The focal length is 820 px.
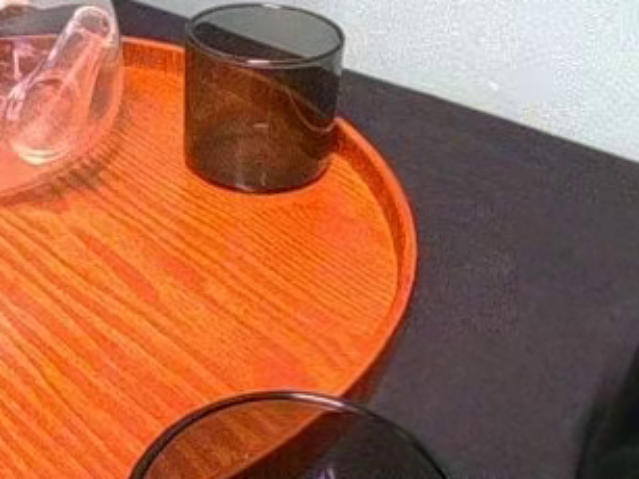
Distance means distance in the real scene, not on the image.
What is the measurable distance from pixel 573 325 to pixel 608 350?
0.052ft

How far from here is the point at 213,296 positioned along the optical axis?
0.954 ft

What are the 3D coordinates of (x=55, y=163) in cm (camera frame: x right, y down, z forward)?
(-10.3, -3.0, 31.7)

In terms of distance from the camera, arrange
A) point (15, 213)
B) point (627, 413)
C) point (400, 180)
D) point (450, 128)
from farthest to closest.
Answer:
point (450, 128)
point (400, 180)
point (15, 213)
point (627, 413)

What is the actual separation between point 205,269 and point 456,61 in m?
0.231

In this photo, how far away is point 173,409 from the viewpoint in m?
0.242

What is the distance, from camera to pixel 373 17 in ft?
1.595

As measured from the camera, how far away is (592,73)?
434 millimetres

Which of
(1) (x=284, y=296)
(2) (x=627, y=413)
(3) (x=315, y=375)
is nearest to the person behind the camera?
(2) (x=627, y=413)

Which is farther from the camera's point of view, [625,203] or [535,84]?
[535,84]

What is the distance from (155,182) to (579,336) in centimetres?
18.3

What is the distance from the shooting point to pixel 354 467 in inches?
7.21

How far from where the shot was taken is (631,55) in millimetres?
420

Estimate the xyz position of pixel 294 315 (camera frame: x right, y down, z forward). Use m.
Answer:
(-0.009, 0.027, 0.286)

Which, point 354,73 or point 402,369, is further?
point 354,73

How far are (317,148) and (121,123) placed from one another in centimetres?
10.4

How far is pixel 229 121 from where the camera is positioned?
1.120ft

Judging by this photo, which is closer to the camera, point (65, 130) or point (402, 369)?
point (402, 369)

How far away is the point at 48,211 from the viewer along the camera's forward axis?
32.6 cm

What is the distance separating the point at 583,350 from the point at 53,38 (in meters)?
0.223

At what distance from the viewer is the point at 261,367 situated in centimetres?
26.2

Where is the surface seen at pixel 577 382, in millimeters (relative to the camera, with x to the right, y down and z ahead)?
(86, 48, 279)

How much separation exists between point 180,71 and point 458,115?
15.1cm
